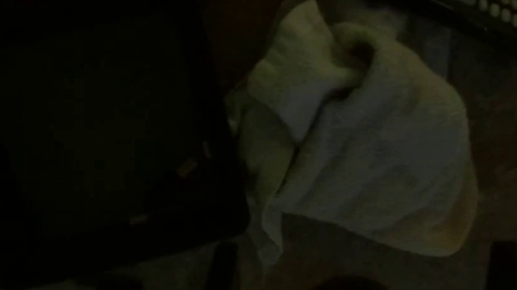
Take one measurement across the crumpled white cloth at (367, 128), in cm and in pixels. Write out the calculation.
Real size ~ 15.0 cm
Edge pixels: (239, 146), (466, 115)
Apparent size = sqrt((466 - 239)**2 + (146 - 115)**2) = 229 px
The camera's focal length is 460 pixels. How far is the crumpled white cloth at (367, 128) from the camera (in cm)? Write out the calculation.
Distance from the camera = focal length * real size / apparent size = 460 * 15.0 / 229 = 30.1 cm
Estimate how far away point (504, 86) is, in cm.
36.0
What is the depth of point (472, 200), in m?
0.372
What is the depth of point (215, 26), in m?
0.324
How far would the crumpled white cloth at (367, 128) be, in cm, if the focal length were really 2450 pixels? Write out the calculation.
Distance from the camera = focal length * real size / apparent size = 2450 * 15.0 / 229 = 160.5 cm
